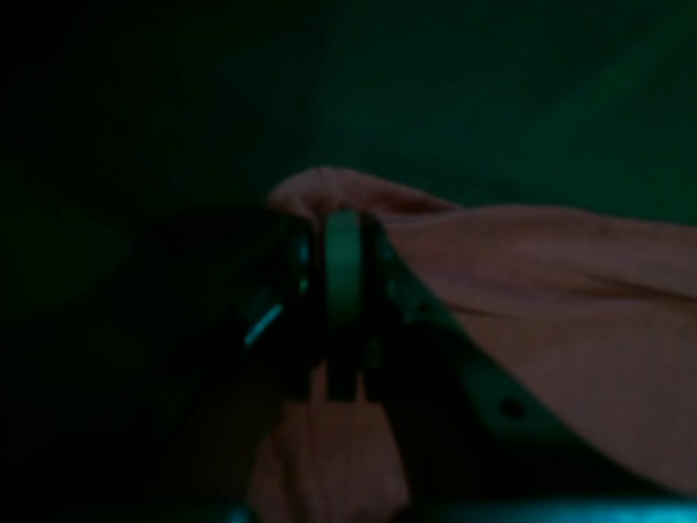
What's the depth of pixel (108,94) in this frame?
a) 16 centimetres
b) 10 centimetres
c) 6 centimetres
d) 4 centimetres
a) 16 centimetres
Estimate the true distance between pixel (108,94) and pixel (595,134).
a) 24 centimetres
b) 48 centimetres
a) 24 centimetres
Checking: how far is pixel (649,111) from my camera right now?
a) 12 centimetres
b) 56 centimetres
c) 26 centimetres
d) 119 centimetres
c) 26 centimetres
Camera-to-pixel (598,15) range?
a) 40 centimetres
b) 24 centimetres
b) 24 centimetres
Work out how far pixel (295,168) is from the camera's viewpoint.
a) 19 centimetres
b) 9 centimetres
a) 19 centimetres
